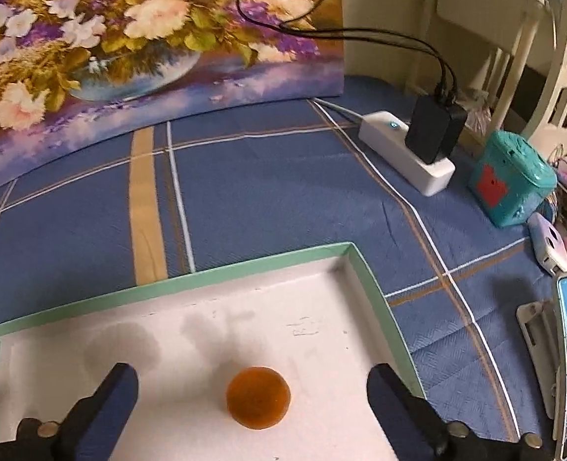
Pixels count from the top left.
Prompt: distance camera the power strip near (405,151)
Response: approximately 295 millimetres

Prompt: I want to know how far the flower painting near (133,46) is from the camera.
Response: approximately 280 millimetres

Prompt: farther from camera: the spot at pixel (439,410) than the spot at pixel (317,162)?
Response: nope

